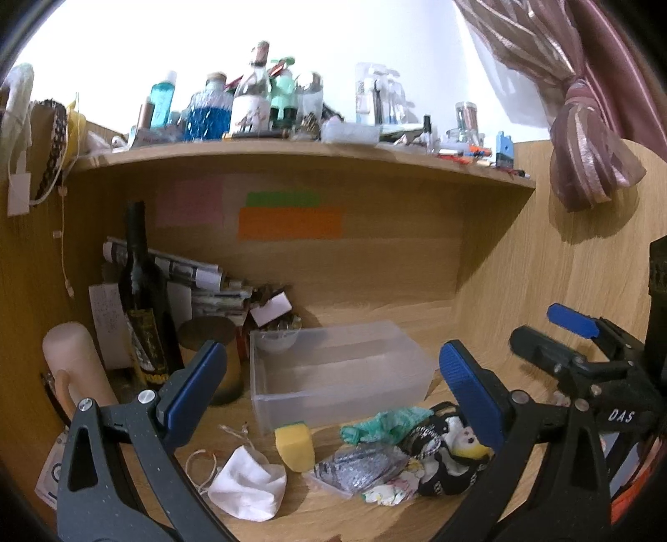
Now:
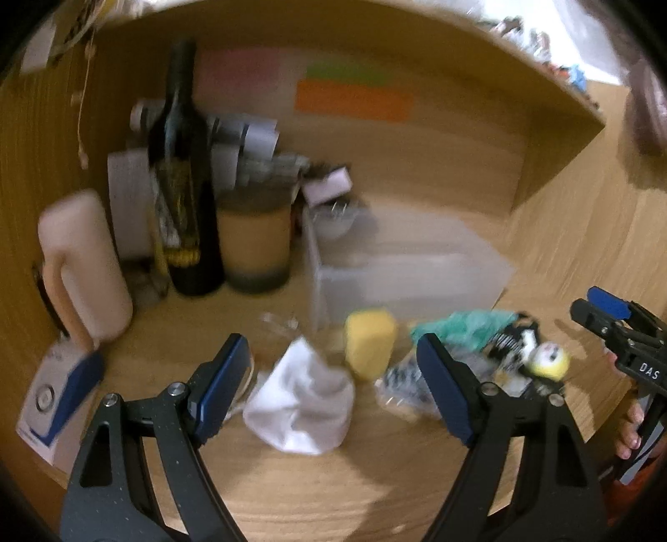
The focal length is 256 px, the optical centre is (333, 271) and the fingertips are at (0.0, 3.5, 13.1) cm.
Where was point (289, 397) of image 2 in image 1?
[238, 483]
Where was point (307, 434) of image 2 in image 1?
[251, 508]
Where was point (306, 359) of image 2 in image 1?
[247, 459]
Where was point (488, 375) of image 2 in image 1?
[398, 465]
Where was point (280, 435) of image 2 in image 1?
[235, 508]
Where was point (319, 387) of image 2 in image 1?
[258, 478]
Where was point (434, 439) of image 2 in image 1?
[354, 514]
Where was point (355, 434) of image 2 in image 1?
[291, 509]
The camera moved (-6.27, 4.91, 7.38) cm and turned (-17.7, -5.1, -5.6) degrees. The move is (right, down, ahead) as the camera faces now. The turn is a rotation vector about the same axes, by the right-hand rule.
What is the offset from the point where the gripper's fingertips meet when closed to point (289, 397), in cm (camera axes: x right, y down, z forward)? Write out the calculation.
In image 1: (238, 483)
Lens distortion: too large to triangulate
Depth ≈ 14.6 cm
Right of the camera ≈ -2.8 cm
Down from the camera ≈ 7.9 cm
Offset = (right, down, depth) − fingertips = (-2.8, 7.9, 14.6) − (0.0, 3.5, 13.1) = (-2.8, 4.4, 1.5) cm
Would closing now pinch that exact spot? no
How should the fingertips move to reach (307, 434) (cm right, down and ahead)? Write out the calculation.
In image 1: (251, 508)
Lens distortion: too large to triangulate
Depth ≈ 14.5 cm
Right of the camera ≈ -1.8 cm
Down from the camera ≈ 10.9 cm
Offset = (right, down, depth) − fingertips = (-1.8, 10.9, 14.5) − (0.0, 3.5, 13.1) = (-1.8, 7.4, 1.4) cm
Would closing now pinch that exact spot? no
